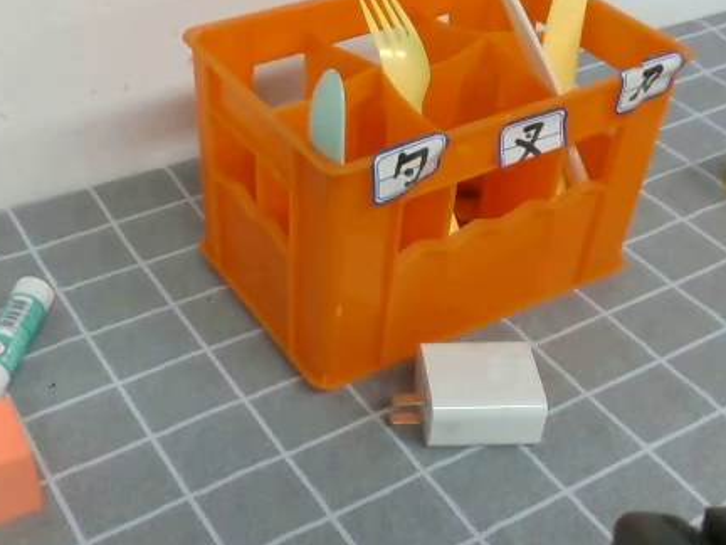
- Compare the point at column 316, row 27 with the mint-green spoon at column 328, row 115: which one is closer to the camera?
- the mint-green spoon at column 328, row 115
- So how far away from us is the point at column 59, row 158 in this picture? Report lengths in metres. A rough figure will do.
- 0.61 metres
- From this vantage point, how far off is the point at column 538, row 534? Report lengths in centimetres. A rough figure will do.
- 44 centimetres
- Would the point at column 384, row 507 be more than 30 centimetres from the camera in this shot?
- yes
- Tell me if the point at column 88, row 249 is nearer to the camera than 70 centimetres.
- yes
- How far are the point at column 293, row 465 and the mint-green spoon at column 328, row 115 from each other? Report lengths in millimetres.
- 158 millimetres
